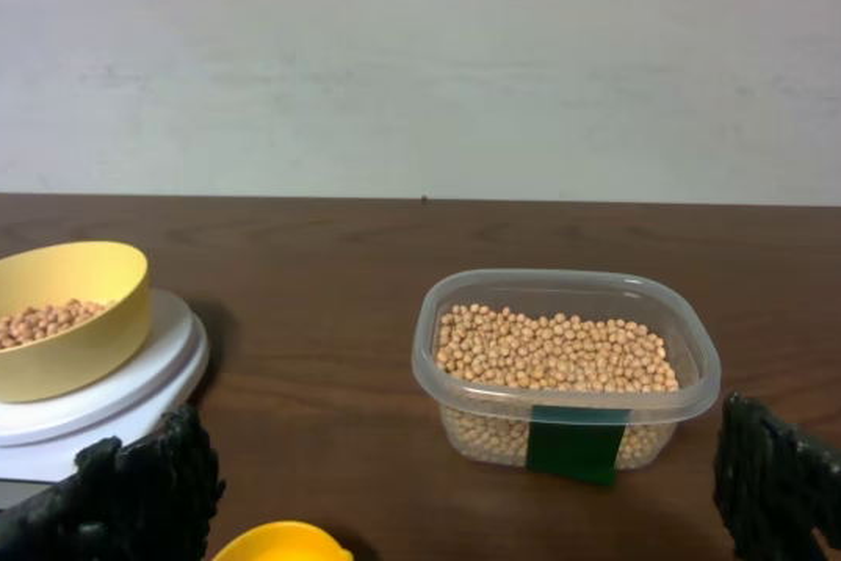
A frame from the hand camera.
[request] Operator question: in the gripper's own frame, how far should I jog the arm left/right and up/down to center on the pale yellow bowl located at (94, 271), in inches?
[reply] Left: 9.6 inches; down: 2.6 inches
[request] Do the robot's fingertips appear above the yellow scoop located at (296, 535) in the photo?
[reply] Yes
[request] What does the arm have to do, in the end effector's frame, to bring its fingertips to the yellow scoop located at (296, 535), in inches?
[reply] Left: 2.7 inches; down: 4.9 inches; forward: 3.2 inches
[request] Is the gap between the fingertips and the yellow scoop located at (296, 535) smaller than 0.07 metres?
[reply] No
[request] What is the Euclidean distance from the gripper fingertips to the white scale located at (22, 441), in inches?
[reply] 11.8 inches
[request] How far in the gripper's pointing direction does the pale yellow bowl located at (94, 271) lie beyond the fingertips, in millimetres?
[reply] 236 millimetres
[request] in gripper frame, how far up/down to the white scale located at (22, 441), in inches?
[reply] Down: 4.9 inches
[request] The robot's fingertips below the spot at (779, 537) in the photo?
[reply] No
